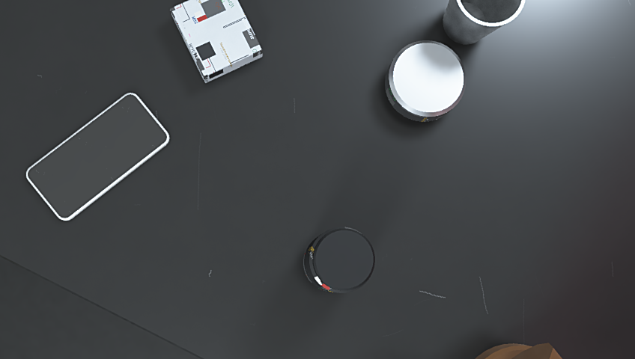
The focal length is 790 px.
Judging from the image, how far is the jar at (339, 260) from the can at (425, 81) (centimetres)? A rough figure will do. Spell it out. Twenty-four centimetres.
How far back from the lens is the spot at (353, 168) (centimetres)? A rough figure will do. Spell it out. Eighty-seven centimetres.
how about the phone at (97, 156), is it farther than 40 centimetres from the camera Yes.
